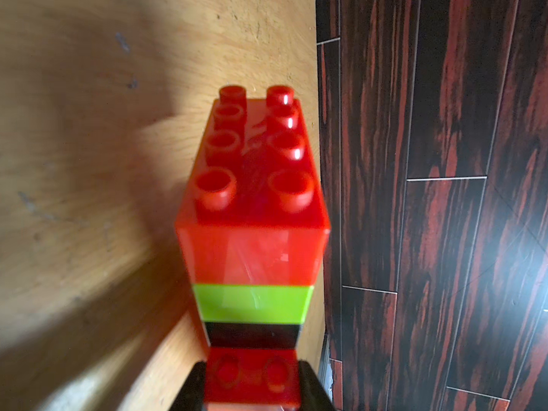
What left-right shift would put the TCP in line with the red square lego brick at x=253, y=218?
Answer: Right by 2 millimetres
Measure the gap from the fingertips to the green brick at x=228, y=303.
Answer: 36 millimetres
What's the range from the camera to the red square lego brick at x=253, y=218?
Answer: 57 millimetres
